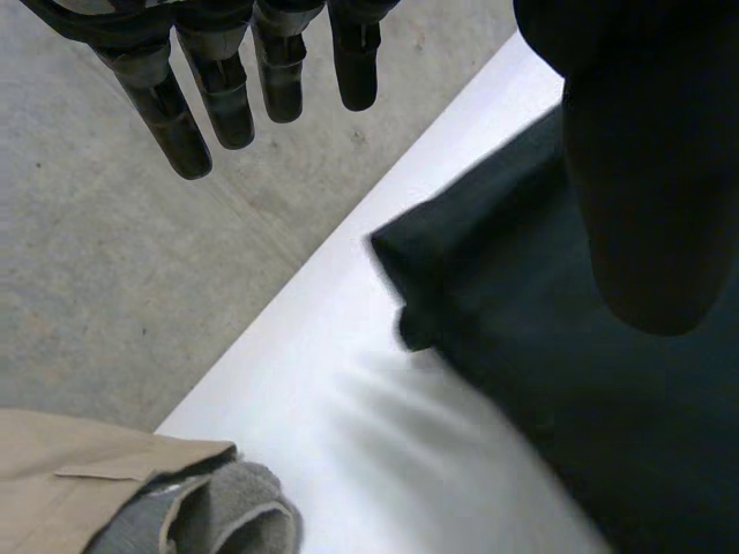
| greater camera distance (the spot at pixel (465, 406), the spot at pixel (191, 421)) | The spot at pixel (191, 421). |
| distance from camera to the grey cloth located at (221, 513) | 11 in. |
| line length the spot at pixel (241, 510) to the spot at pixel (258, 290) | 17 in. |
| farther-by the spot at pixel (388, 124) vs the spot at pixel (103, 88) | 8 in. |
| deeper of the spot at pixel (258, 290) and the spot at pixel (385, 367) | The spot at pixel (258, 290). |
